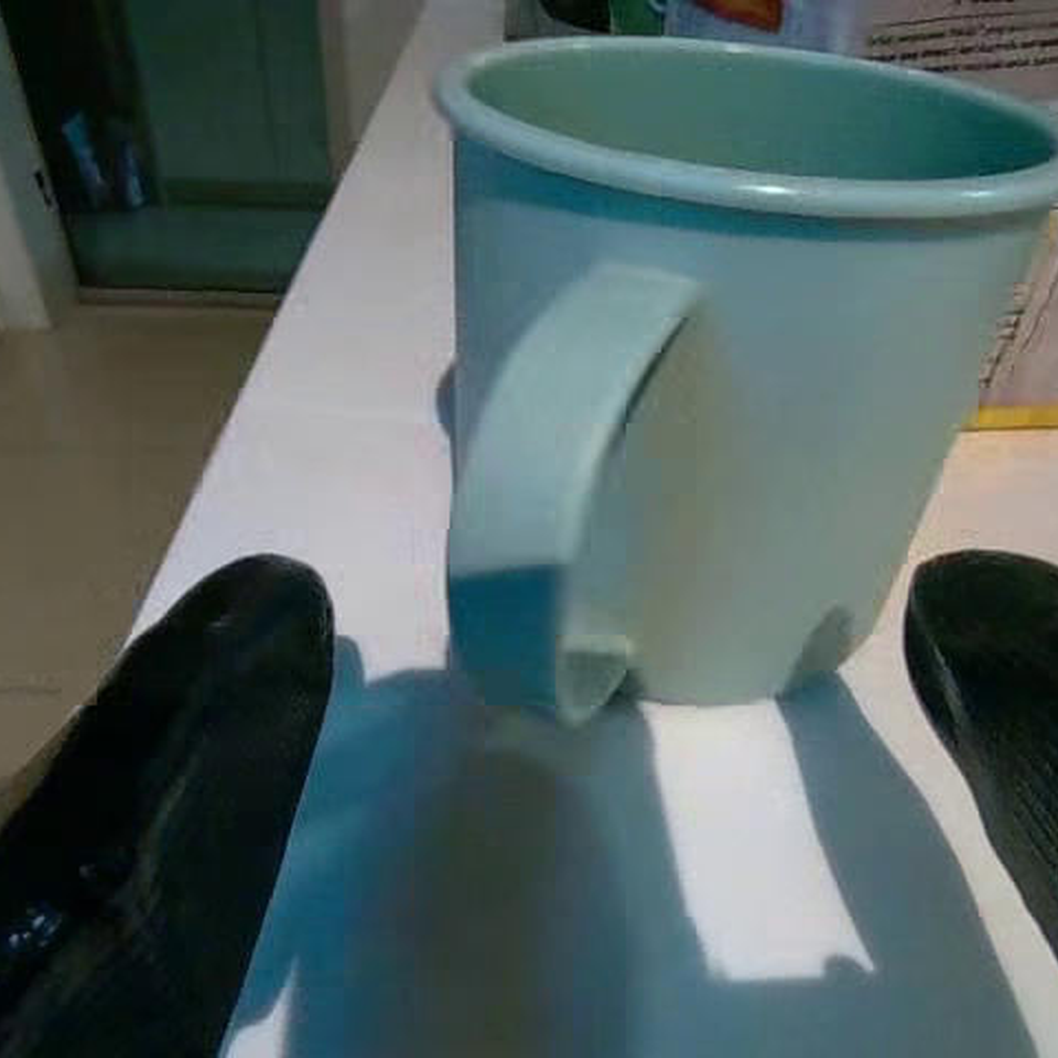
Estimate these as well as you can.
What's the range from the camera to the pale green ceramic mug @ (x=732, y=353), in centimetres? 9.7 centimetres.
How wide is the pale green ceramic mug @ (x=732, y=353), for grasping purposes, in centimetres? 7.1 centimetres, roughly.
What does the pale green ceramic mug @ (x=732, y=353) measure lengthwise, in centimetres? Roughly 10.3 centimetres at its longest.
